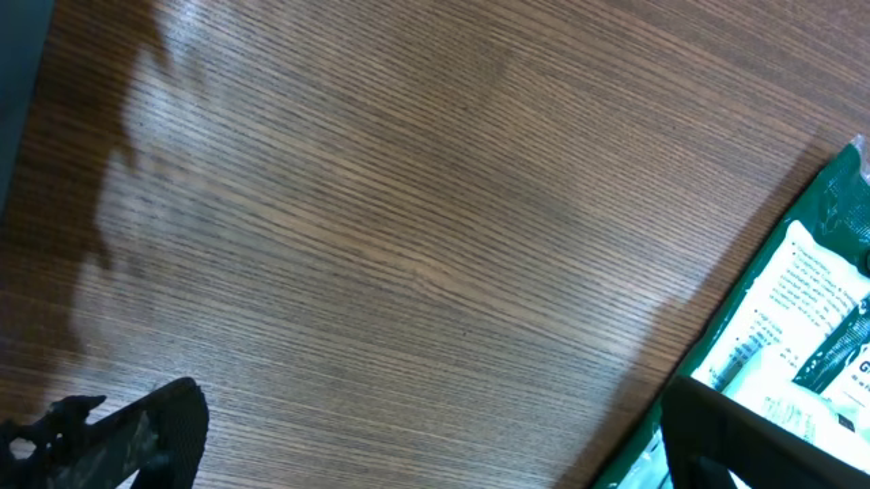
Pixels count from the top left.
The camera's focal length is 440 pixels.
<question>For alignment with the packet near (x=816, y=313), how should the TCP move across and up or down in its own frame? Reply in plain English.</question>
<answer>It's 175 mm to the right and 44 mm down in the gripper's frame.</answer>
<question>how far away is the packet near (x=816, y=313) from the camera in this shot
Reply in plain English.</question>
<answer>It's about 200 mm away.</answer>
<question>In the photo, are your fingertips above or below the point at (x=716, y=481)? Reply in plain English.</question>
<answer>The fingertips appear above the point at (x=716, y=481) in the photo.</answer>
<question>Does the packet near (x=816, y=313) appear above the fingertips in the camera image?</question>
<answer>Yes.</answer>
